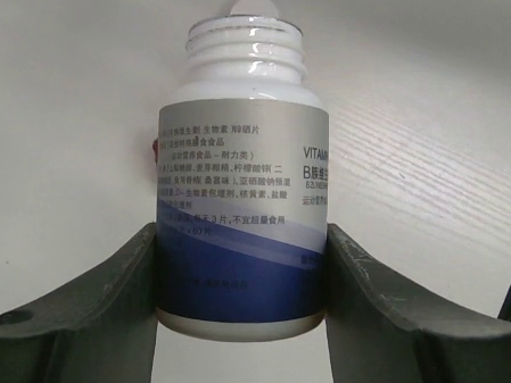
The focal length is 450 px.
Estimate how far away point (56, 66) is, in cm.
35.7
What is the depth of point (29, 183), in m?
0.342
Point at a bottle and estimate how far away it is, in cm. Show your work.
Pixel: (242, 132)
Edges: (240, 340), (245, 15)
Span in the image = √((245 - 240)² + (340 - 15)²) = 325 px
Actual span ≈ 8.5 cm
Distance = focal length × actual span / span in the image = 450 × 8.5 / 325 = 11.8 cm
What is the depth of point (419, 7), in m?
0.352
